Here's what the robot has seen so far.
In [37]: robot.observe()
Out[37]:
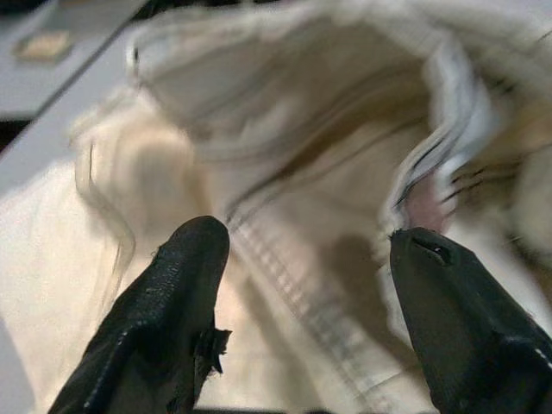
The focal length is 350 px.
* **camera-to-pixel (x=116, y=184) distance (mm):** 197
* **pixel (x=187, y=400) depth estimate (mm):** 70
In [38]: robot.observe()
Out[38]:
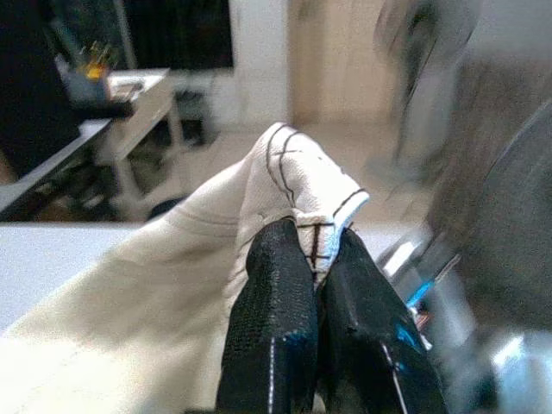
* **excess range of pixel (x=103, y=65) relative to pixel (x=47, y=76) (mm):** 221
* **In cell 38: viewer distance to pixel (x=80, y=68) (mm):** 991
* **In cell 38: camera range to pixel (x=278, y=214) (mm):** 98
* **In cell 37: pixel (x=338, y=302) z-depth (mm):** 139
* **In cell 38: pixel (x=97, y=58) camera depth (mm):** 1032
